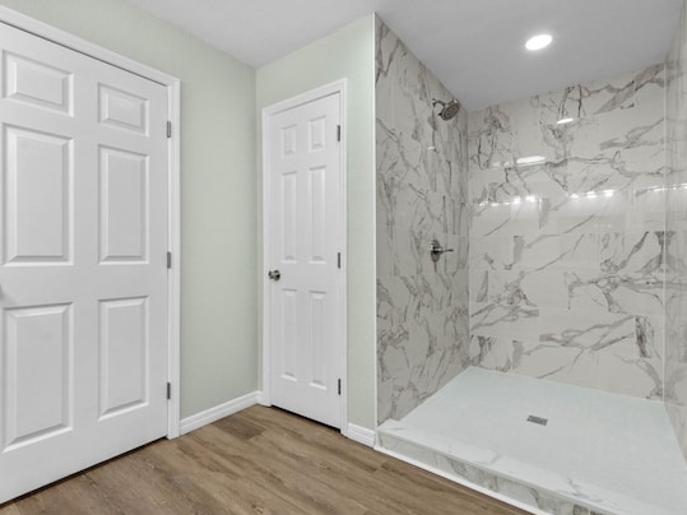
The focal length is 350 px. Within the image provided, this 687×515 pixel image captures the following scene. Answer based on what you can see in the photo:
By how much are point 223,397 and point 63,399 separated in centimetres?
93

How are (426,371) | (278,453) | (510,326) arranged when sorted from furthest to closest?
1. (510,326)
2. (426,371)
3. (278,453)

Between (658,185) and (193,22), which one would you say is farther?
(658,185)

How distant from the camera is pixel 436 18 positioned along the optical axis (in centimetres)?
208

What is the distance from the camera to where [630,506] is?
4.65 ft

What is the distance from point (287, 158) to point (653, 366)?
10.0 ft

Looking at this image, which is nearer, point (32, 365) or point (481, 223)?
point (32, 365)

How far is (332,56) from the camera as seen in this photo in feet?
7.33

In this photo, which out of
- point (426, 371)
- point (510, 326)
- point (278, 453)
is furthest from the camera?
point (510, 326)

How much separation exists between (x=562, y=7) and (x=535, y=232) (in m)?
1.66

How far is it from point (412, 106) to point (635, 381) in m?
2.62

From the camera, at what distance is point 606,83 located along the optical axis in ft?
9.17

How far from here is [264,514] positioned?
1.49 metres

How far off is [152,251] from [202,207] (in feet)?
1.44

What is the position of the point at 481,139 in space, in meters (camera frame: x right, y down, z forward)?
(1.30, -1.11, 3.34)

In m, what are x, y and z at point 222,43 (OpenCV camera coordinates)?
(-0.81, -1.42, 2.32)

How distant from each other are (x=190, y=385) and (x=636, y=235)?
3.34 m

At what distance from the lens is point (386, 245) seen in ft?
7.04

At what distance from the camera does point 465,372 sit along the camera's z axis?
321 cm

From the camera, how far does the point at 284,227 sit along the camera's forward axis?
2.47 m

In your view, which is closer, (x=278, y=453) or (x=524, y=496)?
(x=524, y=496)

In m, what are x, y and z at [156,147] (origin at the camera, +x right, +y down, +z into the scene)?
(-1.10, -0.65, 2.03)

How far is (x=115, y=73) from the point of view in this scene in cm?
186
